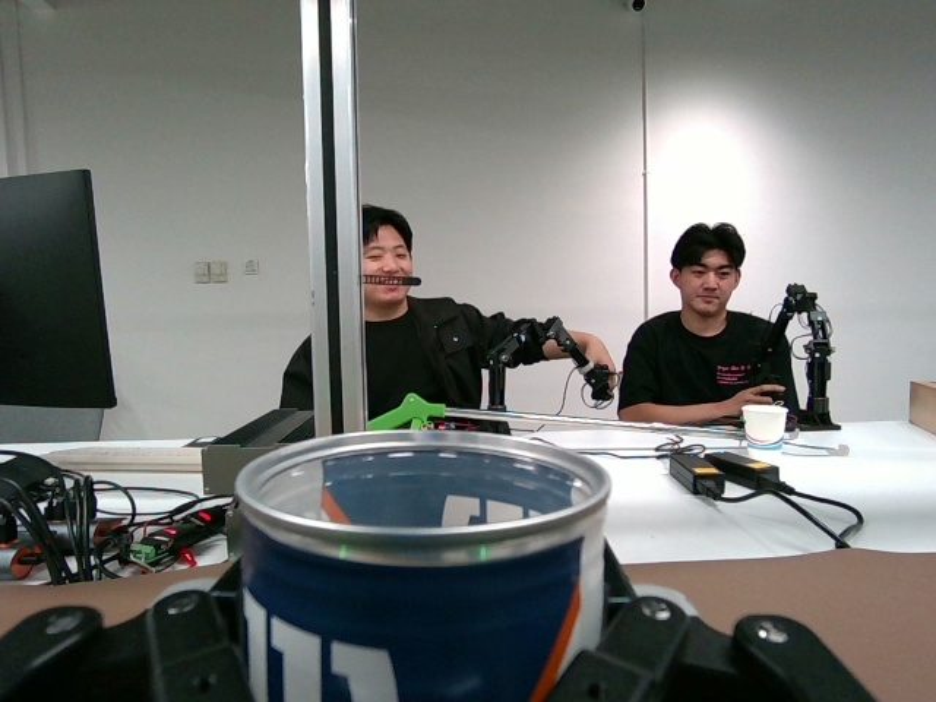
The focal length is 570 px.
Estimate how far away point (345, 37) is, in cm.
46.3
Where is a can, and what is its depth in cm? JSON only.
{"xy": [424, 579], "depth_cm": 9.1}
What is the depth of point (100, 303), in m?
0.75
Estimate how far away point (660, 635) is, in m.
0.10
